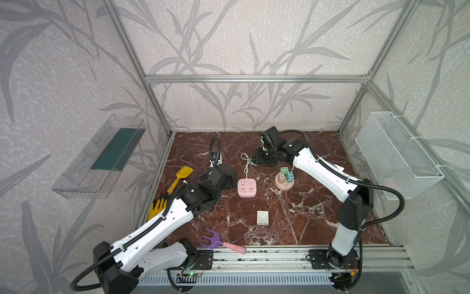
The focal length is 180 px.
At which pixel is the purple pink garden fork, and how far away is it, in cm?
(215, 242), 78.0 cm
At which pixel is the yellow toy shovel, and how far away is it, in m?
(182, 173), 1.015 m
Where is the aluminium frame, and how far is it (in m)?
(149, 79), 0.957 m
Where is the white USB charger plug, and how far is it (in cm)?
(262, 217), 84.4 cm
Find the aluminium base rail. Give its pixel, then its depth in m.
(373, 260), 0.767 m
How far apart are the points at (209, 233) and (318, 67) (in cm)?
99.0
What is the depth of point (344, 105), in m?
1.134
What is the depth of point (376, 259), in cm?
77.2
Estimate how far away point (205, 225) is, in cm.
84.6
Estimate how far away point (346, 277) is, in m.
0.715
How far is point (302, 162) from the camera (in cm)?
55.2
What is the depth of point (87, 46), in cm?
64.6
